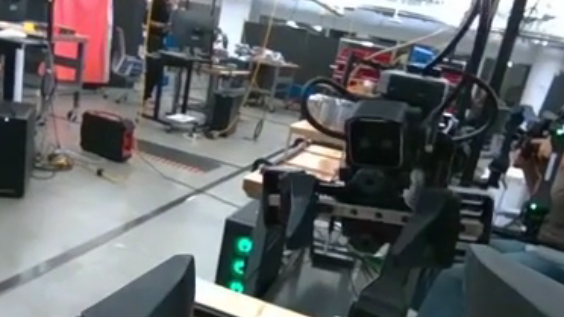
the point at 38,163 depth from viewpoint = 13ft
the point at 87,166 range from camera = 14ft
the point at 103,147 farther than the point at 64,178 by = 2ft
